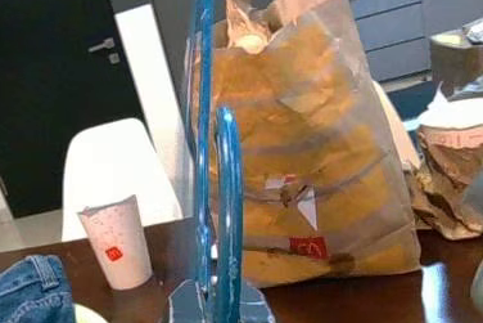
What would the coordinates of the white cup be in the camera's reference frame (x forward, y left, z up), in m? -> (0.659, 0.078, 0.000)
